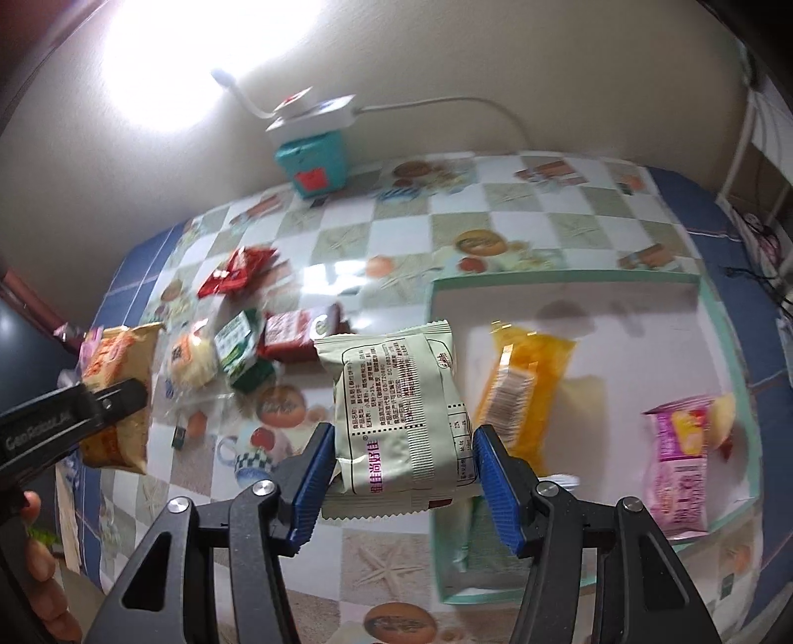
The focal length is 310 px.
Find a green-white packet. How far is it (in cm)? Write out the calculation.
Location: (403, 425)
Endpoints: (335, 428), (466, 411)
Size in the image = √((466 − 335)² + (428 − 411)²) = 132 px
True size ≈ 4.9 cm
Depth = focal length × true size / size in the image = 310 × 4.9 / 132 = 11.5 cm
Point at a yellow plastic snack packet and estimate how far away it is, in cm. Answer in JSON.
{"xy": [516, 403], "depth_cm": 16.6}
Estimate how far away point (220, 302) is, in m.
0.316
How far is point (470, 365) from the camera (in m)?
0.227
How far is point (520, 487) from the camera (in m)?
0.073
